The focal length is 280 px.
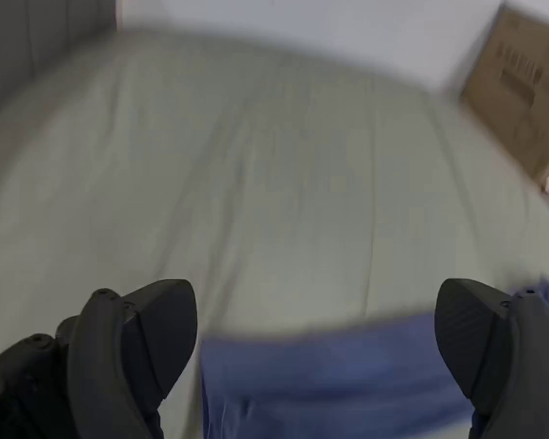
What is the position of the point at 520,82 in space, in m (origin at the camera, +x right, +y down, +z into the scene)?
(0.870, -0.448, 0.626)

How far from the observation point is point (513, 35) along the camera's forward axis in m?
0.61

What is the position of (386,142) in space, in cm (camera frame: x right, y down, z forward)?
(27.5, -18.5, 62.3)

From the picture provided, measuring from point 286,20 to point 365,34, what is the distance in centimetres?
30.6

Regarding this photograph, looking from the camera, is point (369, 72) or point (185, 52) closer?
point (185, 52)

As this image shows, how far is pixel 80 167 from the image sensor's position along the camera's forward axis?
38.9 cm

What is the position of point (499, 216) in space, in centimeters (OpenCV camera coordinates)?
(52.8, 1.9, 51.7)

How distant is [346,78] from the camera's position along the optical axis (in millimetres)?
877

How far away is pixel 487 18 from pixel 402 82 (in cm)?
50.1

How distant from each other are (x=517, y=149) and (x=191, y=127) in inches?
39.65

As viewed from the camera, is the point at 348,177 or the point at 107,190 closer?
the point at 107,190

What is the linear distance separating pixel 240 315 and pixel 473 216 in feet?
1.67

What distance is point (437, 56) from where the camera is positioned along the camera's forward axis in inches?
33.71

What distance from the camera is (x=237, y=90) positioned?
0.64 m

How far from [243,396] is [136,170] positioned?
35.4 cm

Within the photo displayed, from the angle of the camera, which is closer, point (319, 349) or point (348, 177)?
point (319, 349)

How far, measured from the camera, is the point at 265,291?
0.33m

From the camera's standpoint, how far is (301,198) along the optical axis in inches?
17.47

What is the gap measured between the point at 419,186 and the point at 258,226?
0.36m

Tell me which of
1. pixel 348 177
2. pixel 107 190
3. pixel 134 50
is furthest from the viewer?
pixel 134 50

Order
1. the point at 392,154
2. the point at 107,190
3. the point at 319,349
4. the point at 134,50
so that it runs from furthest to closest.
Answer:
the point at 134,50, the point at 392,154, the point at 107,190, the point at 319,349

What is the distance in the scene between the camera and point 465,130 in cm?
83.8

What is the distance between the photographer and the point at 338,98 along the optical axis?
73.8cm
